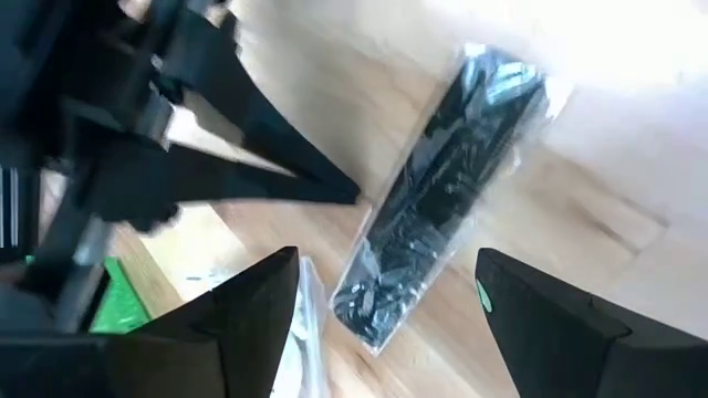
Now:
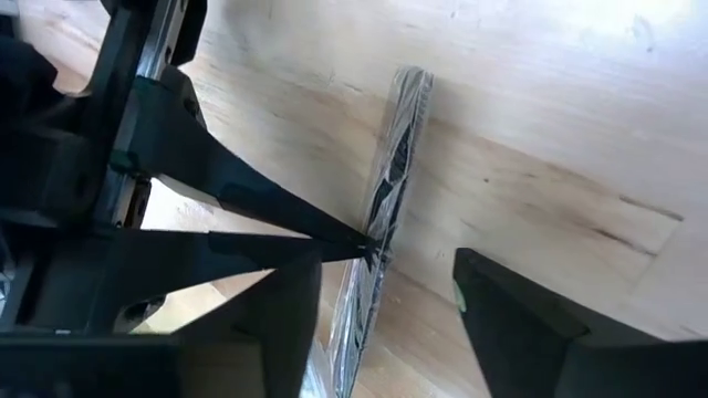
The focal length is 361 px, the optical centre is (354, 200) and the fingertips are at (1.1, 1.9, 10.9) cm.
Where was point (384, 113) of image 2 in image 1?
[431, 89]
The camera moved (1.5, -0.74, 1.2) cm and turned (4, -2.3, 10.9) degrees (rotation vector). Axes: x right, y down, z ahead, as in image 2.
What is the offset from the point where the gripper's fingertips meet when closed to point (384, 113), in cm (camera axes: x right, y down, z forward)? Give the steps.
Same point in image 1: (431, 89)
Lens distortion: small
Corrected for the turn = (431, 89) rotated by (-4, 2.3, -10.9) degrees = (425, 101)
Disparity in x = 425 - 384 = 41 px
Pixels from centre = 425 - 354 = 71 px
Depth = (focal length × move right - pixels from centre × move ahead) / disparity = (361 × 1.5 - 71 × 1.2) / 41 = (541.5 - 85.2) / 41 = 456.3 / 41 = 11.1 cm
Right of the camera = (x - centre x) × depth / focal length = (384 - 354) × 11.1 / 361 = 0.9 cm
Down from the camera = (y - centre y) × depth / focal length = (113 - 200) × 11.1 / 361 = -2.7 cm
From the fingertips = (right, down, depth) - fingertips = (0.9, -2.7, 11.1) - (1.1, 1.9, 10.9) = (-0.2, -4.6, 0.2) cm
If I closed now, would that point be between the fingertips? no
